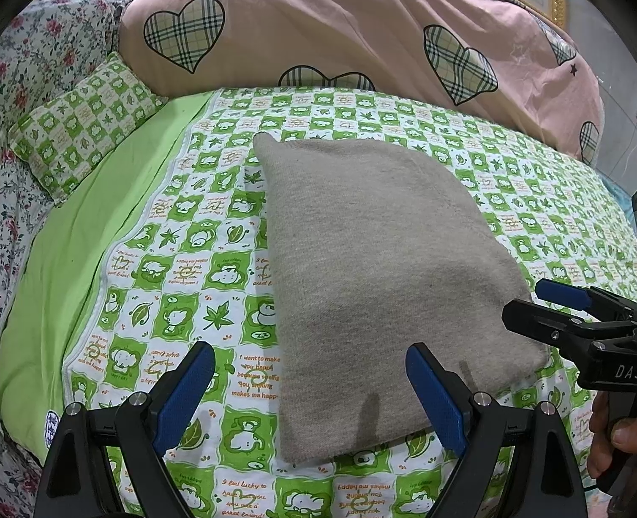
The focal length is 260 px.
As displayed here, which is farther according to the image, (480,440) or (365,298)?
(365,298)

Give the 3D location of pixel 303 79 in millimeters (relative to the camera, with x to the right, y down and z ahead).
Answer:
(-30, -421, 503)

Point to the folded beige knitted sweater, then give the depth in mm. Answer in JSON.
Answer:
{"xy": [383, 280], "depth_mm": 179}

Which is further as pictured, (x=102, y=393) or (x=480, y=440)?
(x=102, y=393)

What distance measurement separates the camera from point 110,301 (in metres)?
0.212

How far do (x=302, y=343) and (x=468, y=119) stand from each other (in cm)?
66.4

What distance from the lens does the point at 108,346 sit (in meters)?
0.182

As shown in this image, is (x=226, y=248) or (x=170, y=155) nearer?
(x=226, y=248)

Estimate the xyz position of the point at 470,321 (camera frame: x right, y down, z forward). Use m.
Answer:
(0.114, 0.045, 0.166)

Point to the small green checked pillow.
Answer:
(83,124)

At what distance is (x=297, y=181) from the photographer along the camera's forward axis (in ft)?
0.822

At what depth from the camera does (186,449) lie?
140 millimetres

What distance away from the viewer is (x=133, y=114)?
43.7 cm

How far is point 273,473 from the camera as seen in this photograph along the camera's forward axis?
13.8 cm

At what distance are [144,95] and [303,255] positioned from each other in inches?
25.56

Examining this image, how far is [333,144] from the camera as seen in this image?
30.7 centimetres

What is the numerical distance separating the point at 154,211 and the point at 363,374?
328 millimetres

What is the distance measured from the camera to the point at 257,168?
359mm

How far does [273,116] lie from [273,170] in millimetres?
252
